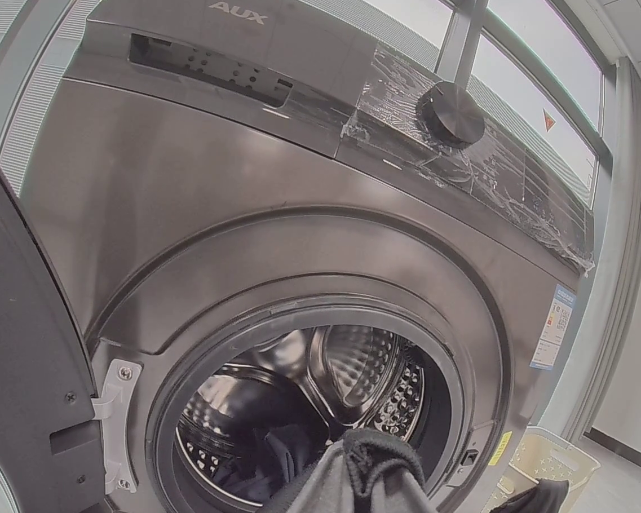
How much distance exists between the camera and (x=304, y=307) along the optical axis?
21.5 cm

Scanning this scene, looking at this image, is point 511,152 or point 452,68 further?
point 452,68

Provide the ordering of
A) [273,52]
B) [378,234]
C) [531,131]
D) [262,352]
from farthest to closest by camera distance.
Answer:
[531,131] > [262,352] > [378,234] > [273,52]

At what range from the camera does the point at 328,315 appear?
0.719 feet

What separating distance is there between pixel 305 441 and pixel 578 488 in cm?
73.6

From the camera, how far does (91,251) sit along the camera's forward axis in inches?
6.88

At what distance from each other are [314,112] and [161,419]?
25.4 centimetres

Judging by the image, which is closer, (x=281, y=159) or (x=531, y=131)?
(x=281, y=159)

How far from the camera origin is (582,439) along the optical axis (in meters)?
1.342

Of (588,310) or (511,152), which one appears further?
(588,310)

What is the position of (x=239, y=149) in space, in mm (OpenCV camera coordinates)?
(-55, -72, 191)

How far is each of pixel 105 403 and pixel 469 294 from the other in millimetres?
317

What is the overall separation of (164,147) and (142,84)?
0.164ft

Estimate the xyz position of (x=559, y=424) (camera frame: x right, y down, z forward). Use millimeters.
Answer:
(1410, 979, 1206)

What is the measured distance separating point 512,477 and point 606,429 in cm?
197.8

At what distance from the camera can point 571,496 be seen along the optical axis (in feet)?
1.380

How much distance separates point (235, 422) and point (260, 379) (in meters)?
0.109

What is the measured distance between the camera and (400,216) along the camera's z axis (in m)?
0.224

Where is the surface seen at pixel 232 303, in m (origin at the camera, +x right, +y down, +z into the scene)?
(-0.064, 0.033, 0.207)

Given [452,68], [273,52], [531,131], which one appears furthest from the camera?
[531,131]

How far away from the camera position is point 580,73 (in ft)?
4.523

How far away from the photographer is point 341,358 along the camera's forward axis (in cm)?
54.5

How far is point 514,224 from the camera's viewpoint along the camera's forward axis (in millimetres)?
251
